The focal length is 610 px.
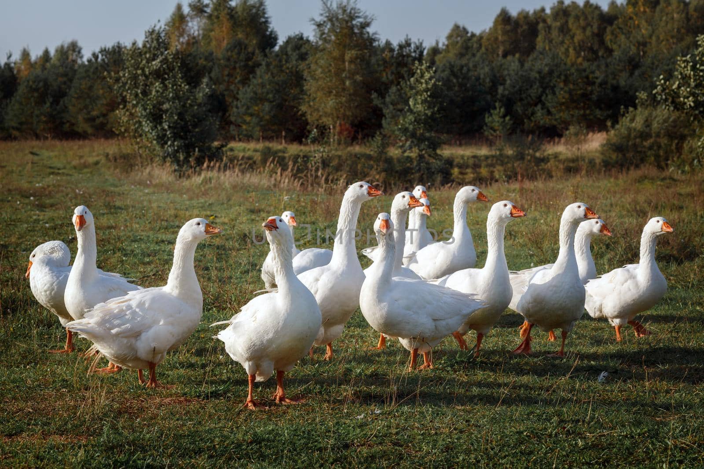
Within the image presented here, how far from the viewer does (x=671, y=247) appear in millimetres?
11445

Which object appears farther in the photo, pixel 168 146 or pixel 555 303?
pixel 168 146

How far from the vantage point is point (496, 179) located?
26.5m

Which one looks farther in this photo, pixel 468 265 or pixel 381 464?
pixel 468 265

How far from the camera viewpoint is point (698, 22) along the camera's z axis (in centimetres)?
4841

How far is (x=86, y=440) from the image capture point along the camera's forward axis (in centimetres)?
438

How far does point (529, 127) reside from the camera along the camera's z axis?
119 feet

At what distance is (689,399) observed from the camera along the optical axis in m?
5.45

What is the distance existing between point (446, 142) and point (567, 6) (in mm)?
41830

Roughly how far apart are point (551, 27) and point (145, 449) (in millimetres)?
63979

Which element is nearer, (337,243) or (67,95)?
(337,243)

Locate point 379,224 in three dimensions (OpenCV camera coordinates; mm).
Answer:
(290, -104, 6527)

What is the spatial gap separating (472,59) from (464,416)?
4111 centimetres

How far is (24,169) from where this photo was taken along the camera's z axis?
23969mm

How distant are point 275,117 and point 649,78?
2262 centimetres

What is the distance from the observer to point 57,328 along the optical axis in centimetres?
765

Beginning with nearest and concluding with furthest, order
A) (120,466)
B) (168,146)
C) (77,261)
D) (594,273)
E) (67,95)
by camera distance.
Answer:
(120,466) < (77,261) < (594,273) < (168,146) < (67,95)

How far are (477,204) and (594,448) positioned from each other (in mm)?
13603

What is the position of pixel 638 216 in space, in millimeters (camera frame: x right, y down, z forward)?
(6612, -416, 14055)

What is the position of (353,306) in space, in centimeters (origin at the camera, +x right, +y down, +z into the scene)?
(2, 78, 666)

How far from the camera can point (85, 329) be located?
542 centimetres

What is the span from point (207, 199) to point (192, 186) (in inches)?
98.8

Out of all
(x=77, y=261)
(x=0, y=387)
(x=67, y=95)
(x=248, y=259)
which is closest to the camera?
(x=0, y=387)
